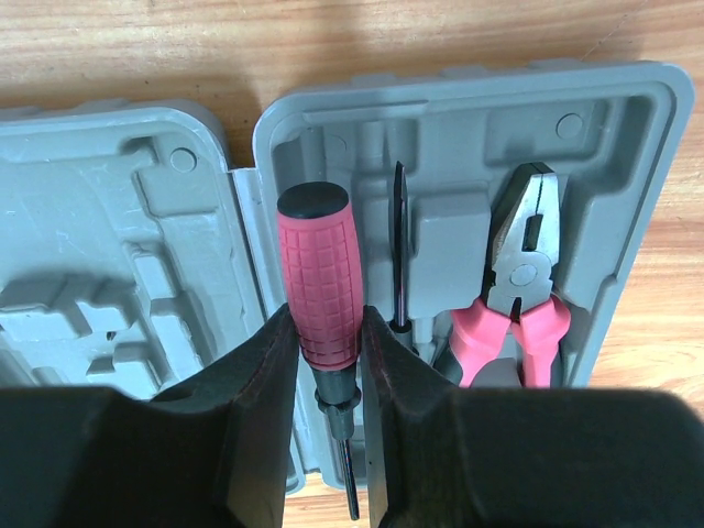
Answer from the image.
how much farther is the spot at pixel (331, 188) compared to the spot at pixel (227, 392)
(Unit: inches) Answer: 1.4
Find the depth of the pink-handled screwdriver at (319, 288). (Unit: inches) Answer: 4.5
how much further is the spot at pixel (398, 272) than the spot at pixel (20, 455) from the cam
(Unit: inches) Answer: 4.7
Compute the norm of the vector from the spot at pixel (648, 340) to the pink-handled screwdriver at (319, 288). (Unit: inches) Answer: 7.2
